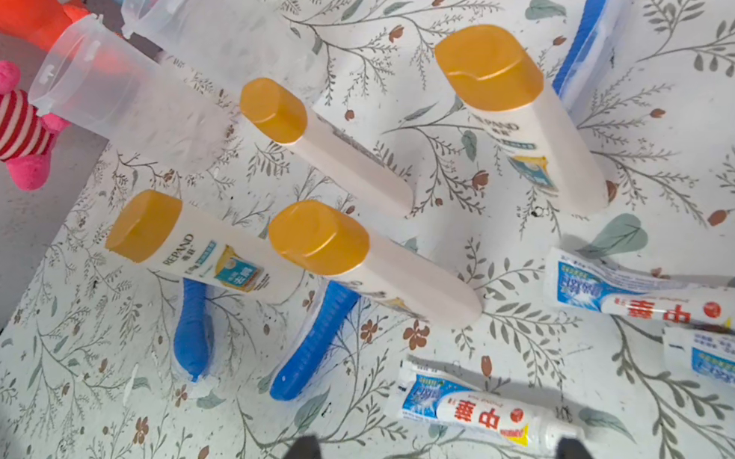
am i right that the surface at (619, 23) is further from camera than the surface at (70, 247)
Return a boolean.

false

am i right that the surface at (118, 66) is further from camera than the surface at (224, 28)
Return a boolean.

true

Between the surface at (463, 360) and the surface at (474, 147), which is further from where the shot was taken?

The surface at (474, 147) is further.

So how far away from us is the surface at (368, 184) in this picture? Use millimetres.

I'd estimate 298 millimetres.

